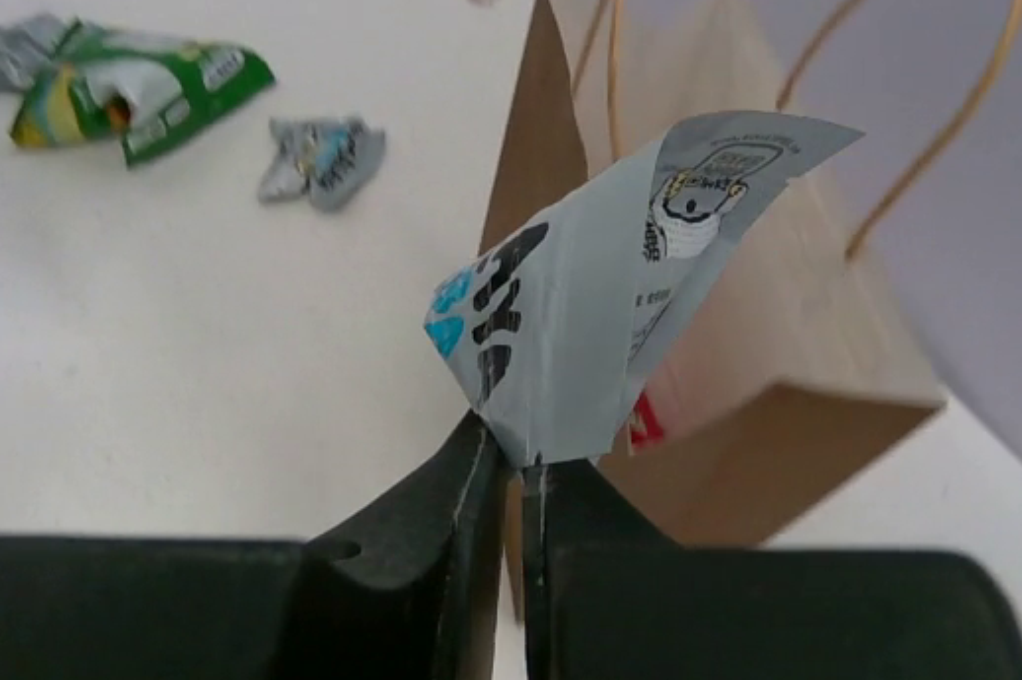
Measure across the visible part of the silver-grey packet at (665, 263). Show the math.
Real span: about 8.1 cm
Endpoints: (472, 406), (849, 129)
Span in pixels = sqrt((849 - 472)^2 + (406 - 129)^2) = 468 px
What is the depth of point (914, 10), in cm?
46.8
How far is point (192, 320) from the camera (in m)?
0.510
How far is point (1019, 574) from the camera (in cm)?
50.1
